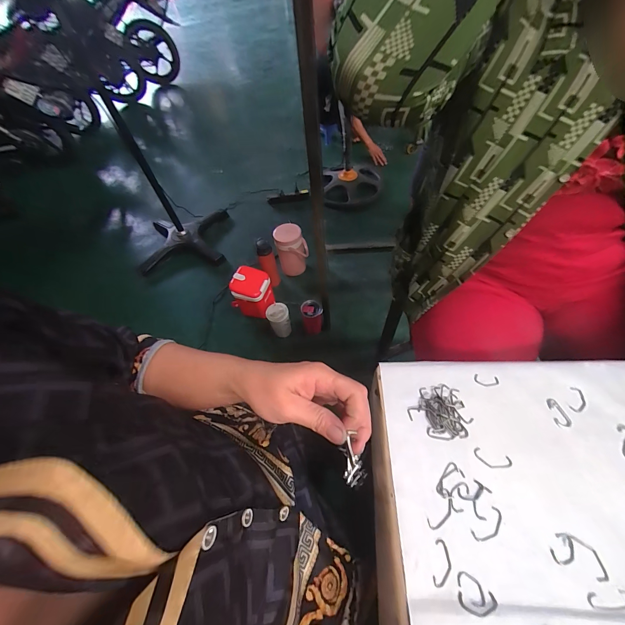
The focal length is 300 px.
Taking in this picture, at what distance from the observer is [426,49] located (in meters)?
0.218

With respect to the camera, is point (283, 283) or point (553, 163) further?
point (283, 283)

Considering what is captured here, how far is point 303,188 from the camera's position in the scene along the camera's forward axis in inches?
83.06

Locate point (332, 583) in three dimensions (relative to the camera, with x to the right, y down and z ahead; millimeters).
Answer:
(24, 324, 358)

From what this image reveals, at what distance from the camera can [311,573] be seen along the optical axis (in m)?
0.355

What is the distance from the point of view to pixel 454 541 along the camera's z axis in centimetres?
32.1

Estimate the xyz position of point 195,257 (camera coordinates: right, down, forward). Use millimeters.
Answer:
(-683, -322, 1750)

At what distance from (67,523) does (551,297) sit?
26.47 inches

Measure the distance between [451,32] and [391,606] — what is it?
50.5 centimetres

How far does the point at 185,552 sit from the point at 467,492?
0.312m

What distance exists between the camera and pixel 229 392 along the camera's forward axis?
0.294 metres

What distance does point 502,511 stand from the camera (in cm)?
33.2

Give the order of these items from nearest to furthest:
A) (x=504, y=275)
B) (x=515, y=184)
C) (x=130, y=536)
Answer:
(x=130, y=536), (x=515, y=184), (x=504, y=275)

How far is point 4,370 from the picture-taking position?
0.543ft

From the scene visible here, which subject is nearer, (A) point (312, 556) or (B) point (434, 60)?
(B) point (434, 60)

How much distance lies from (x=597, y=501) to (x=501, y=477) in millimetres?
96

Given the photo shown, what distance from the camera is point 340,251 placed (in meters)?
1.289

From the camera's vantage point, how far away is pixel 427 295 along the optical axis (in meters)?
0.588

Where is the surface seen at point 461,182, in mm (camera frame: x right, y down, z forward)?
(216, -190, 436)

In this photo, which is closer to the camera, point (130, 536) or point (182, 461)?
point (130, 536)

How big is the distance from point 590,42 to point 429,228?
0.863 feet

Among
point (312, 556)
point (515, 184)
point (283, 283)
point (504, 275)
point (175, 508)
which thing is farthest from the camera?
point (283, 283)

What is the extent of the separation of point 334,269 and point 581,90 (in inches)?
51.53
